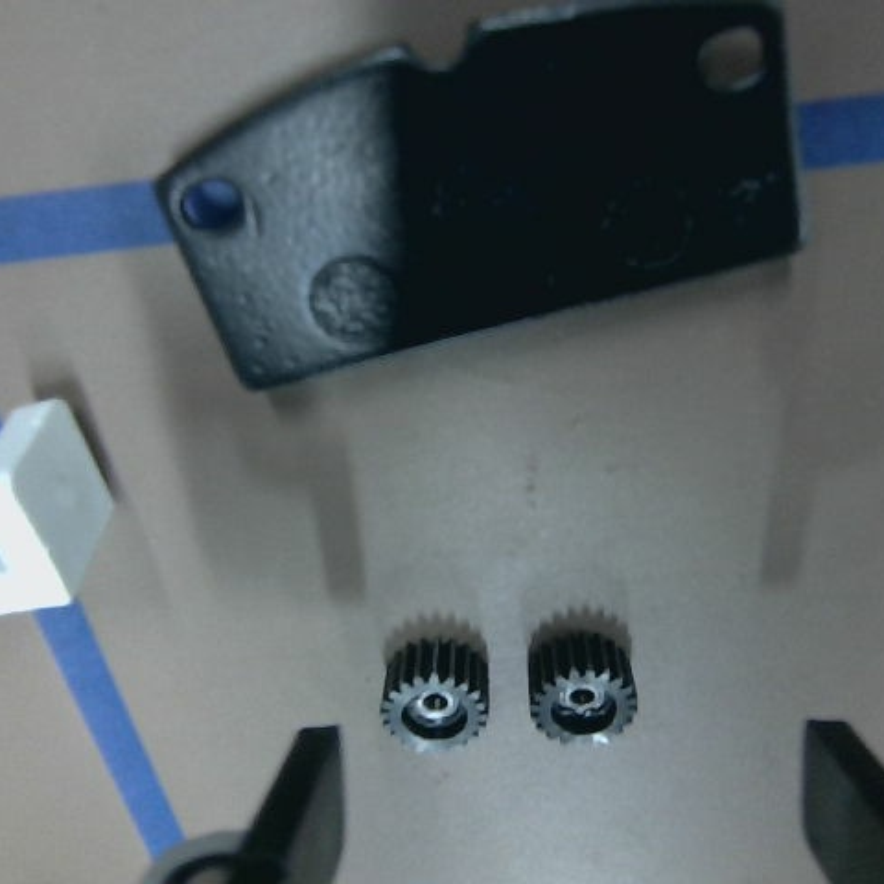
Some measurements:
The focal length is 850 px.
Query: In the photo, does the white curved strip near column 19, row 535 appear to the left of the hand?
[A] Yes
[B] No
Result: A
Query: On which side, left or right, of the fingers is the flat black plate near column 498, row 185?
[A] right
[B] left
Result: B
